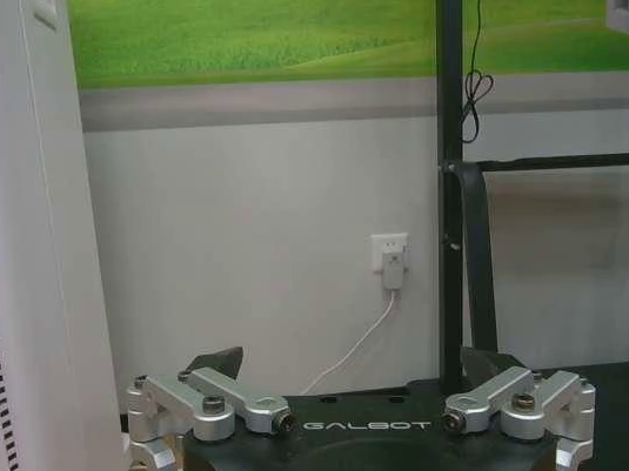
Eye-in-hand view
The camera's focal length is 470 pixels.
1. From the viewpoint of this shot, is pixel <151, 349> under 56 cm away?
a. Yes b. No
b.
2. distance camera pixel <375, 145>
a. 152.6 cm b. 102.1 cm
b.
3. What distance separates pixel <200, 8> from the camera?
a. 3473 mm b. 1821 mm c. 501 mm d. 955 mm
d.
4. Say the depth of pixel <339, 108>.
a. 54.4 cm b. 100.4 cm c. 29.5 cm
b.
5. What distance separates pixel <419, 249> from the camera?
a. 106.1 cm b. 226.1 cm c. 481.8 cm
a.
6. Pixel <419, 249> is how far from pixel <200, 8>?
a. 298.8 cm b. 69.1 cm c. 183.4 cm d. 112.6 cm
b.
